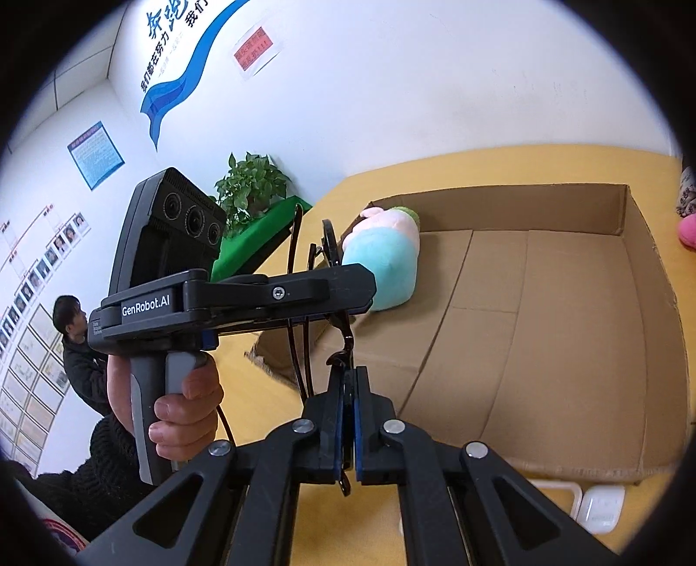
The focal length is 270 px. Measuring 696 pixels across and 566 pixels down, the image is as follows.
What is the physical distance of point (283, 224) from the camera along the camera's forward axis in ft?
4.300

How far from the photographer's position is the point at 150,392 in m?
0.117

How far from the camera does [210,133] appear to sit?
121.0 cm

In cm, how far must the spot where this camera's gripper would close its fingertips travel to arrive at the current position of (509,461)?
17.3

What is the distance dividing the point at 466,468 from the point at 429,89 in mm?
941

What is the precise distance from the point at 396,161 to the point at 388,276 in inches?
31.52

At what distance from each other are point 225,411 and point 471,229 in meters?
0.508

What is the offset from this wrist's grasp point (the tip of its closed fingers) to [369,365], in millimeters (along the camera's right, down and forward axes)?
(25, 40, 187)

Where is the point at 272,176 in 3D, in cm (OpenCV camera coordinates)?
(-37.7, -61.3, 119.0)

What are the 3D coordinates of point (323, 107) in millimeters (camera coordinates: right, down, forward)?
(-98, -759, 853)

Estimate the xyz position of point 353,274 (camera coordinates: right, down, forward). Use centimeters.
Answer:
(0.2, -1.1, 11.3)

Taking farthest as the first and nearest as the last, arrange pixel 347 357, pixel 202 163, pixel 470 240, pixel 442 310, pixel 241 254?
pixel 202 163
pixel 241 254
pixel 470 240
pixel 442 310
pixel 347 357

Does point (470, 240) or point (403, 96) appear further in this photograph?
point (403, 96)

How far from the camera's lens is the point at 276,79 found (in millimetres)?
808

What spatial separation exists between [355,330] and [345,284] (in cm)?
26.2

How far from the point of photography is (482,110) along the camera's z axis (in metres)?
0.595

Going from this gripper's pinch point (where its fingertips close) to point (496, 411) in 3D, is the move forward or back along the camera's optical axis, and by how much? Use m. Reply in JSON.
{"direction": "forward", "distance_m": 0.077}

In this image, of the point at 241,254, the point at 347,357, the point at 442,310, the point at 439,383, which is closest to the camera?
the point at 347,357

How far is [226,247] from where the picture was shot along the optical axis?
1.252m

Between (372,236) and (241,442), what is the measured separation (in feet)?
1.099

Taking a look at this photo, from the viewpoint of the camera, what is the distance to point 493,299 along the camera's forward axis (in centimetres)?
29.8

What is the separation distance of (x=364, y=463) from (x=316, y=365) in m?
0.298

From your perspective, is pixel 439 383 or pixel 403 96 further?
pixel 403 96

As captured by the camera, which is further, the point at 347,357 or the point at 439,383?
the point at 439,383

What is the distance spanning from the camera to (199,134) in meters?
1.253

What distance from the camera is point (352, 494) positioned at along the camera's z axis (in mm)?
214

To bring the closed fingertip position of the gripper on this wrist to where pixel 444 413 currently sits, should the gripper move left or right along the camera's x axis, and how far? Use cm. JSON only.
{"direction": "right", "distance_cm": 9.2}
